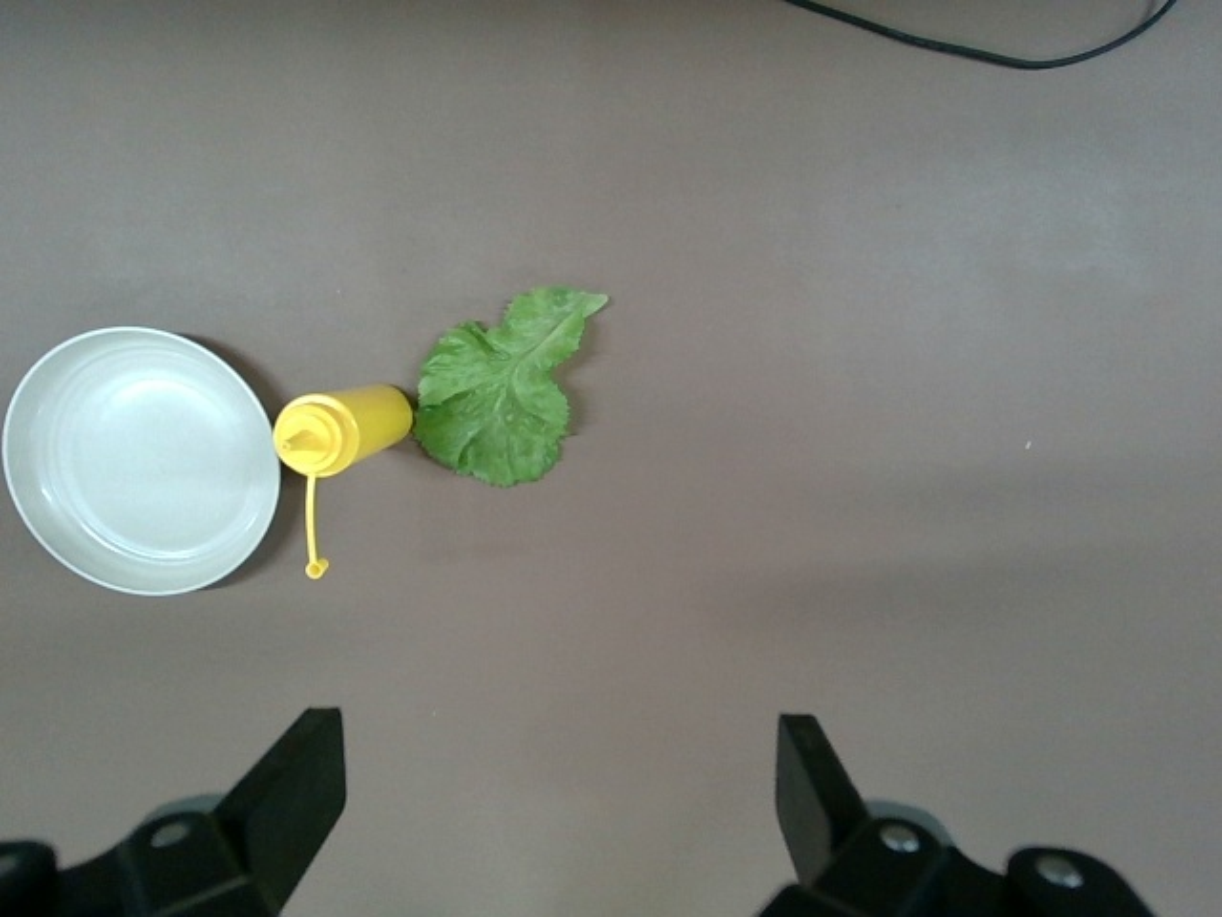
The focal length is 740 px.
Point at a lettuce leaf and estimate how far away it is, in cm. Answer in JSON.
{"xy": [501, 383], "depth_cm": 53.3}
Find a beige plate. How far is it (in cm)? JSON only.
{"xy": [140, 459], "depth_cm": 55.1}
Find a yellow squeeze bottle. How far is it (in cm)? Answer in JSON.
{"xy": [344, 430], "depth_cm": 41.4}
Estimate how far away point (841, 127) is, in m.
0.526
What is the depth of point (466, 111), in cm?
52.0
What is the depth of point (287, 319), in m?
0.541
